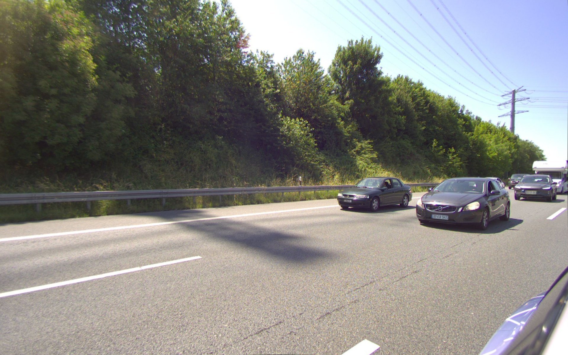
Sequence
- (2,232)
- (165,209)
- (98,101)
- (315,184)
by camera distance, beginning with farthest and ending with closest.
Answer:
(315,184)
(98,101)
(165,209)
(2,232)

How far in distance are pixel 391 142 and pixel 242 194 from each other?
29.9m

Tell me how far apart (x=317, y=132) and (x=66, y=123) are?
21.8 meters

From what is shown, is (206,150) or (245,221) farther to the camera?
(206,150)

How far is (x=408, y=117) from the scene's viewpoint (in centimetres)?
4474

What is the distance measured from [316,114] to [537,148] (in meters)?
83.3

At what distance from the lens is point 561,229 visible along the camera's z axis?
8.14 metres

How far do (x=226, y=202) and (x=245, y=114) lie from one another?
1172cm

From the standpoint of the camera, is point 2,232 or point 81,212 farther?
point 81,212

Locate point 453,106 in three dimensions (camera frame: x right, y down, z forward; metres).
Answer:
(29.06, -10.93, 49.36)

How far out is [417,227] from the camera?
8.34 meters

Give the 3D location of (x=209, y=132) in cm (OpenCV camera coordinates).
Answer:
(-523, -290, 2155)

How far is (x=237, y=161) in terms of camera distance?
20916 mm

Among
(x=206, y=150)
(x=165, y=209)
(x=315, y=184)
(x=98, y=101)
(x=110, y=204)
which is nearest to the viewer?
(x=110, y=204)

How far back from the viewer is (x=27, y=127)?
39.3ft

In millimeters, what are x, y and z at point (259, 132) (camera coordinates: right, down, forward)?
(-1523, -3029, 22149)

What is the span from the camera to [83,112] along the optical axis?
12640mm

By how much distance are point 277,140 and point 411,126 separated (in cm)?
2969

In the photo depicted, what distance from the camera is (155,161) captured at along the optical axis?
17012mm

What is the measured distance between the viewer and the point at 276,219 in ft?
30.8

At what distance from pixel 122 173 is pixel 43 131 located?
3786mm

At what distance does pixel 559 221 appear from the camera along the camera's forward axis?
9.75 meters

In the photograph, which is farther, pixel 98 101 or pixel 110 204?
pixel 98 101
